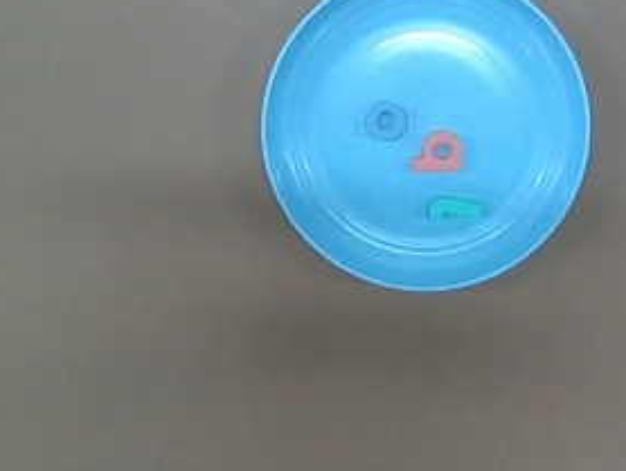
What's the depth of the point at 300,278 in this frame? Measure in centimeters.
57.5 centimeters
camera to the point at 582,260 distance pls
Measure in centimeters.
55.2 centimeters
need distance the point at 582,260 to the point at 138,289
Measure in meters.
0.289 meters
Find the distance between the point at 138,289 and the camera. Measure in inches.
23.2 inches
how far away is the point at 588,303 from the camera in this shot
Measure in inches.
22.0 inches
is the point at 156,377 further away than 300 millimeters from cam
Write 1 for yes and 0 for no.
1
